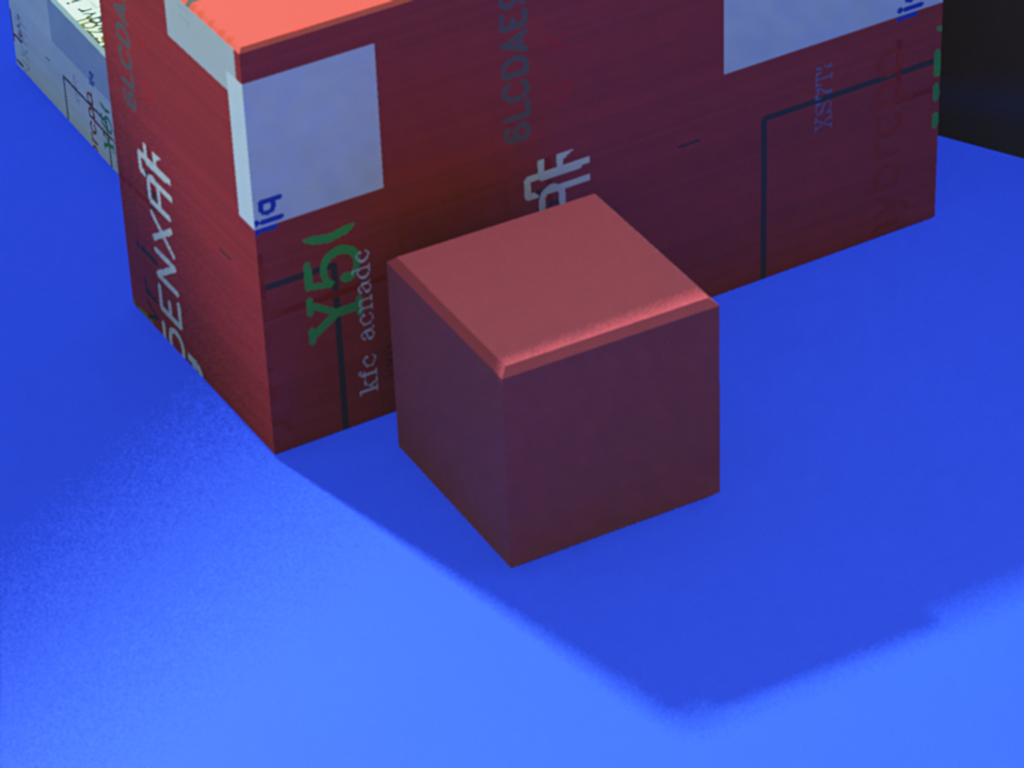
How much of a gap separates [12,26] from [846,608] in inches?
10.85

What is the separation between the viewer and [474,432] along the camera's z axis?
2.196 ft

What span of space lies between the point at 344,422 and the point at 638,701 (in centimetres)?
10.2

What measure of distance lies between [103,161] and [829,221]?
0.165 m

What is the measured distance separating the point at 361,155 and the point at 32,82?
0.174m

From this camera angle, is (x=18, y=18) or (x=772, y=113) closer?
(x=772, y=113)

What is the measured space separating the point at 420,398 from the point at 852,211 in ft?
0.390

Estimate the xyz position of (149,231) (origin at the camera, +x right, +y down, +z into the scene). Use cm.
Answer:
(-7.3, -3.1, 73.1)

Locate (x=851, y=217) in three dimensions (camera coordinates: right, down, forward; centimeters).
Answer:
(7.1, -3.5, 75.8)

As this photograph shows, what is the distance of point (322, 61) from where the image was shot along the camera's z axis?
66.7cm

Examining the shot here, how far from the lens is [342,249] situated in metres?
0.691

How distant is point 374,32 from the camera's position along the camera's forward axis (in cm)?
67.0

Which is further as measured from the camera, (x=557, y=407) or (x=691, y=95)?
(x=691, y=95)

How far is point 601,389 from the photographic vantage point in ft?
2.174

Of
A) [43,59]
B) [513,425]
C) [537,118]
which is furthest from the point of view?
[43,59]

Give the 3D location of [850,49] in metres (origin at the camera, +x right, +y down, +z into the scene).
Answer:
(0.069, -0.068, 0.735)

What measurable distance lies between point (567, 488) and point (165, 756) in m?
0.092

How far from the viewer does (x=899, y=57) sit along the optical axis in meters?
0.743

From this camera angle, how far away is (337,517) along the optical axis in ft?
2.268

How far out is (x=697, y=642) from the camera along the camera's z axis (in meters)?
0.656

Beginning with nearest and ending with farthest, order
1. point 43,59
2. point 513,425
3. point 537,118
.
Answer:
point 513,425 < point 537,118 < point 43,59

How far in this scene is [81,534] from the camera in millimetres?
690

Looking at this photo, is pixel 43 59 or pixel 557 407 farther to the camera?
pixel 43 59
